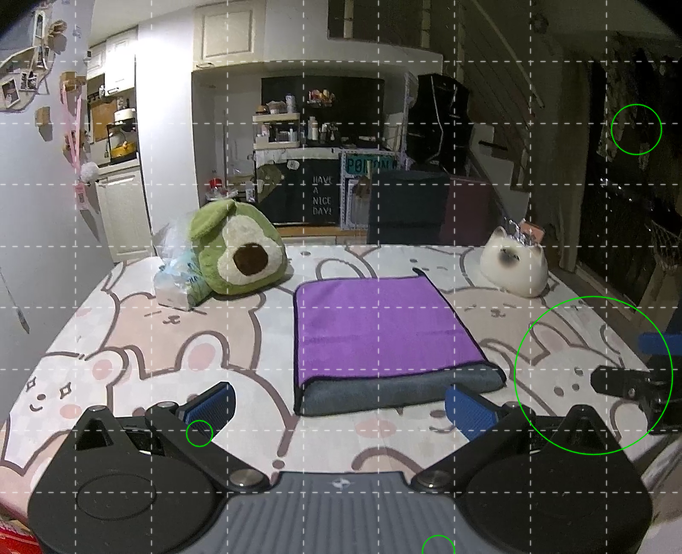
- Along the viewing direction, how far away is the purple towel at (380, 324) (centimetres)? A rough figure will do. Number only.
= 52
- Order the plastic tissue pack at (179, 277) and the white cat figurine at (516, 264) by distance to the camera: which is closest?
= plastic tissue pack
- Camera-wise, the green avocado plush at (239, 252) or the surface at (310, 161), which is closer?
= green avocado plush at (239, 252)
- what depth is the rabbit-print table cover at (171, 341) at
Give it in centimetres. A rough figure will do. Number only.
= 47
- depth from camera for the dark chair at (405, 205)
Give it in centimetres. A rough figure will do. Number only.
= 133
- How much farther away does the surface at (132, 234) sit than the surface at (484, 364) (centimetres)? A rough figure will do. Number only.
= 162
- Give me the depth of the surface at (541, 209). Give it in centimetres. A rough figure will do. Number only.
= 257
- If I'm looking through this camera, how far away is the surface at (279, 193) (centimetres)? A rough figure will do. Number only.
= 212
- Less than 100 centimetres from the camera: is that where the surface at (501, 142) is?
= No.
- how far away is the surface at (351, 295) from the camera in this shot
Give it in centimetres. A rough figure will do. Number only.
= 59
